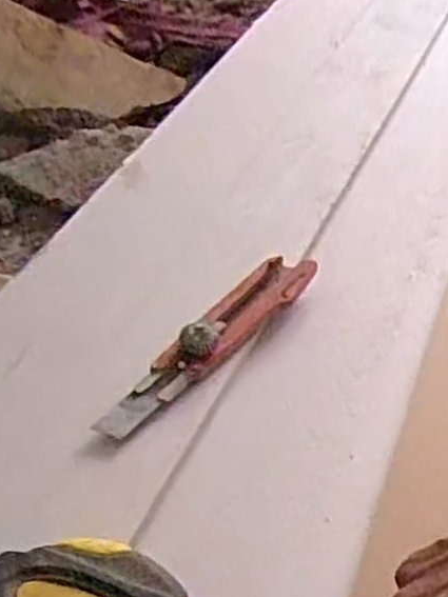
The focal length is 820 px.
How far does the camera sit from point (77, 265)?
22.40 inches

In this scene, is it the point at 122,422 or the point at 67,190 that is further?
the point at 67,190

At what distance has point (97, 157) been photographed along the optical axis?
0.712 m

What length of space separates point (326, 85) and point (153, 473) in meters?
0.456

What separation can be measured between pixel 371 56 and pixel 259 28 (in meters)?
0.120

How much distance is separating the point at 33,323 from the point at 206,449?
0.513 feet

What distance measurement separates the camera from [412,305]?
533 mm

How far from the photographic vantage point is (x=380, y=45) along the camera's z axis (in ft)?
2.720

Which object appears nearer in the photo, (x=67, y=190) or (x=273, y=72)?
(x=67, y=190)

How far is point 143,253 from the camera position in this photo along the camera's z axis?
588 millimetres

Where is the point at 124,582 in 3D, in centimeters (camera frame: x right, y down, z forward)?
(-4.0, 11.3, 31.9)

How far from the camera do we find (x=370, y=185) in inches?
24.70

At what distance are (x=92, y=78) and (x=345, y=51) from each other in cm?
24.0

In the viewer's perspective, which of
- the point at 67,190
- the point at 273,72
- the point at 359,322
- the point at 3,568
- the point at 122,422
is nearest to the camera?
the point at 3,568

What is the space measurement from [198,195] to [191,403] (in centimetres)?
23.1

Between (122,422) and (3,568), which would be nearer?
(3,568)

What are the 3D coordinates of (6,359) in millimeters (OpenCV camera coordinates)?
(-130, 38, 503)

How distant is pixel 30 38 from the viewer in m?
0.760

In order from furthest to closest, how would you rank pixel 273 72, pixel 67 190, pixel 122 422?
pixel 273 72
pixel 67 190
pixel 122 422

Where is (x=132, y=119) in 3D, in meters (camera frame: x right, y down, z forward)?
(-0.082, -0.158, 0.777)

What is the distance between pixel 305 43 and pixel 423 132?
0.640 feet

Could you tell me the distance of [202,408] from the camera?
1.460 feet

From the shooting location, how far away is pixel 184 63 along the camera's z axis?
0.848m
